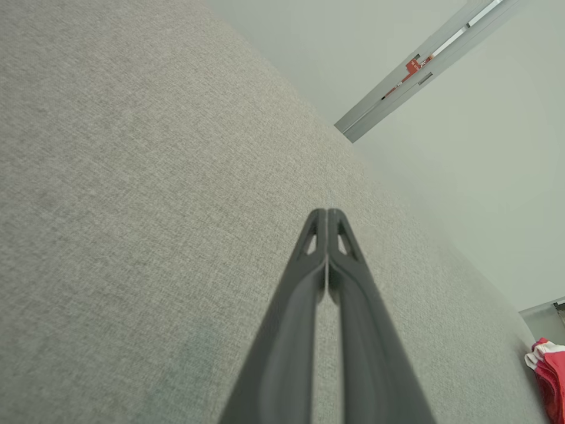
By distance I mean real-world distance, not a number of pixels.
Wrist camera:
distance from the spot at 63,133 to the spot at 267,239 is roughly 0.13 m
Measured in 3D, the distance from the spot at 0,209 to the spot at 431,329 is 0.33 m.
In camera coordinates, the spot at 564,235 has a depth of 0.75 m.
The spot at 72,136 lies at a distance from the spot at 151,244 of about 0.07 m.
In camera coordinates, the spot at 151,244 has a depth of 0.16 m.
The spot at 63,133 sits 0.16 m from the camera.
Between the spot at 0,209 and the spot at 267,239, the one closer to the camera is the spot at 0,209.
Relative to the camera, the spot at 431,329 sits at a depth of 0.28 m.
